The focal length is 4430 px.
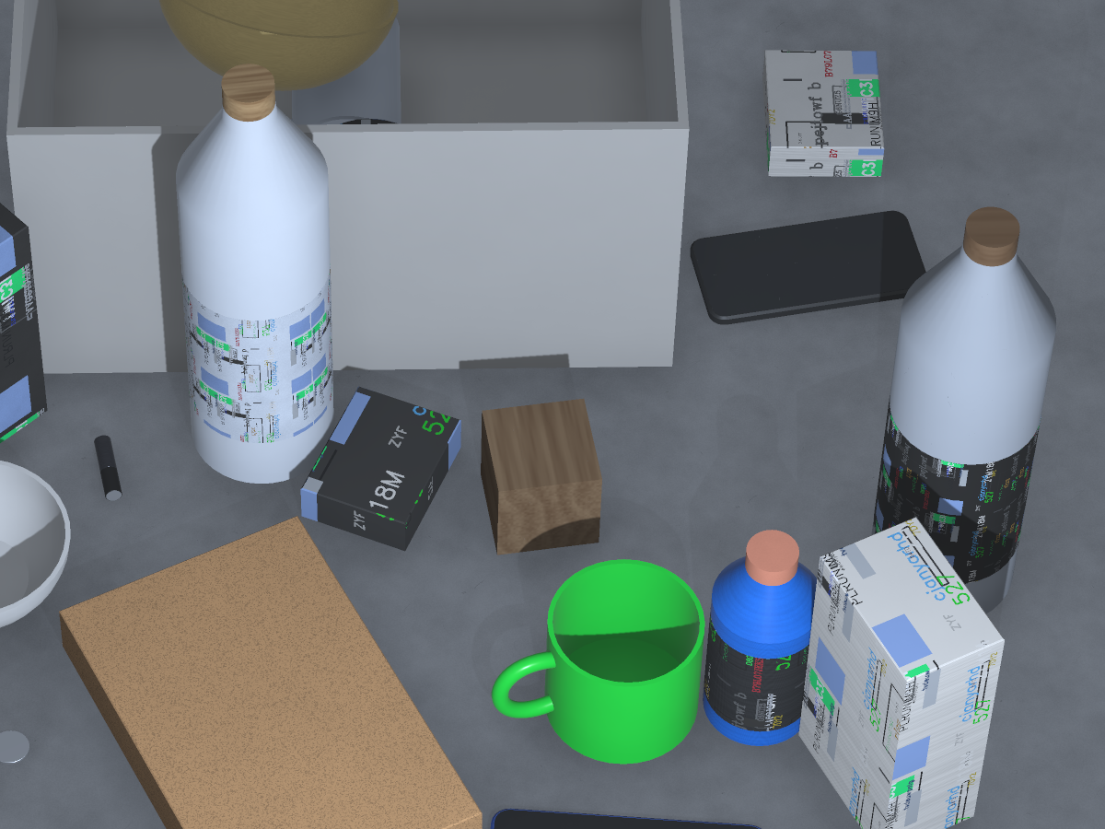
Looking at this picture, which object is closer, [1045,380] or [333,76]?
[1045,380]

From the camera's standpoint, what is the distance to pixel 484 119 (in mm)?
2903

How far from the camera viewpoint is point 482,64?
2.934m

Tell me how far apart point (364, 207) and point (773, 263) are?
307mm

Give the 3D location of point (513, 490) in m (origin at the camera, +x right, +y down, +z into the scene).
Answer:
(-0.023, 0.045, 2.636)

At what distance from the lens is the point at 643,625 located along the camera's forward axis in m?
2.629

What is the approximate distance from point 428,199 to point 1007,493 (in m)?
0.388

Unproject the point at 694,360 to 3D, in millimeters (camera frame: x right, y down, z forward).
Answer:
(89, -34, 2782)

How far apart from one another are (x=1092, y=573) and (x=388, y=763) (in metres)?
0.457

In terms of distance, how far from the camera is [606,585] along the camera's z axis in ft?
8.524

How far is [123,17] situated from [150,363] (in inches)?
11.61

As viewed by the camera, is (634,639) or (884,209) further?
(884,209)

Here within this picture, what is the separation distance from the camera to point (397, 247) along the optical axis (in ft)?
8.797

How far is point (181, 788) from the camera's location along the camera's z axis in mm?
2527

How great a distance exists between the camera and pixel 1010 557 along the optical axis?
8.658 feet

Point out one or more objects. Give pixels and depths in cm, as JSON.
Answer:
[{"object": "mug", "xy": [616, 662], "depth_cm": 263.0}, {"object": "battery", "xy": [108, 468], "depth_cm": 270.4}]

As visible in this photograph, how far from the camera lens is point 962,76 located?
2.941 meters

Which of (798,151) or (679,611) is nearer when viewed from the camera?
(679,611)
